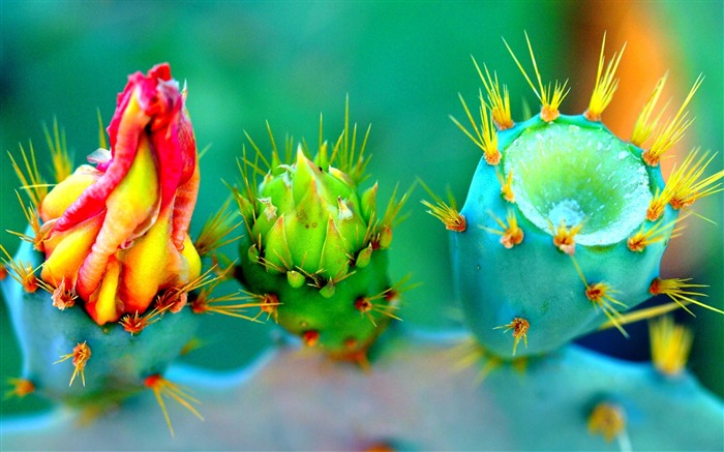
Operator: How far into the scene is the thorn at [544, 91], counting from the camera? (Unit: inches) Roughly is fine. Use a full sentence.
Robot: The camera is separated from the thorn at [544, 91] by 9 inches.
Operator: Give your best guess for how wide the green cactus bud at [320, 247] is. (Unit: inches) Roughly is fine. Use a full sentence.
Robot: The estimated width of the green cactus bud at [320, 247] is 1 inch.
Operator: What distance is there between the red and yellow cactus flower at [128, 205] and the prickly pear fruit at [565, 218]? (Unit: inches) Roughly is fine. Use a full sentence.
Robot: distance from the red and yellow cactus flower at [128, 205] to the prickly pear fruit at [565, 218] is roughly 3 inches
